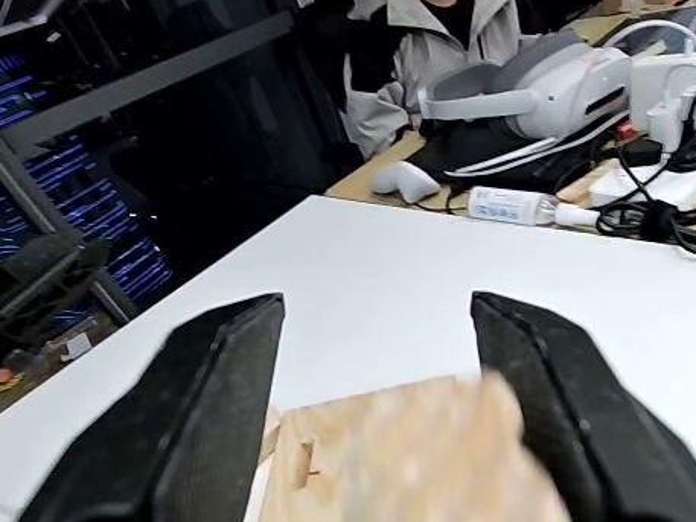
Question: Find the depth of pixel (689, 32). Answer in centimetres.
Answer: Close to 48.0 cm.

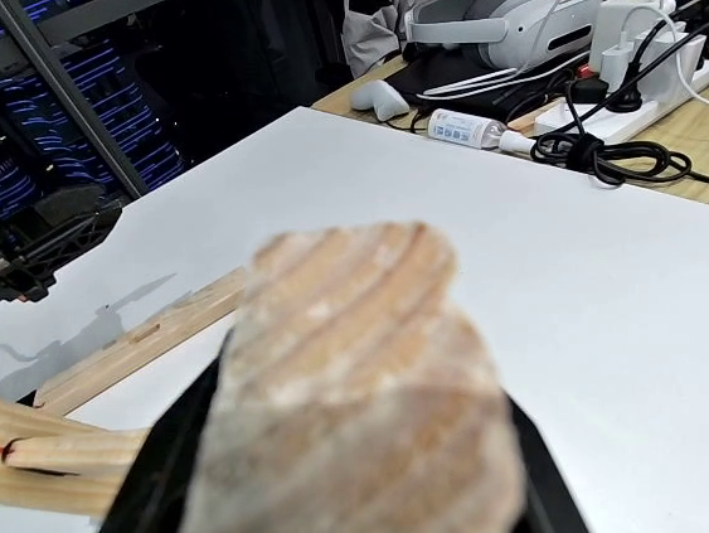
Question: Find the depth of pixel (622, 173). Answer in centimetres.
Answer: Close to 35.5 cm.

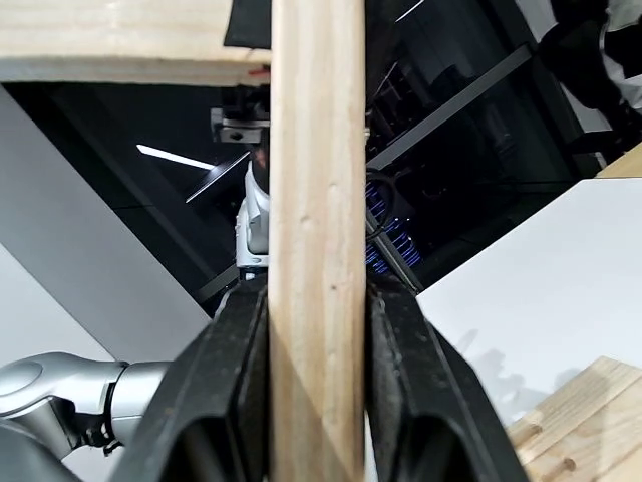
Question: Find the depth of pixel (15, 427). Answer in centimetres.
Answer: Close to 21.9 cm.

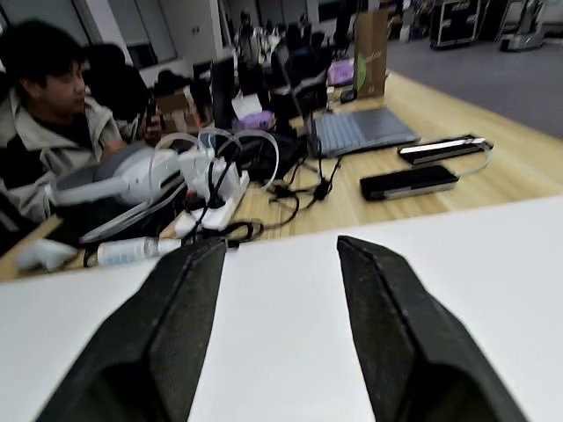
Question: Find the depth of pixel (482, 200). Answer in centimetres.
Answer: Close to 43.6 cm.

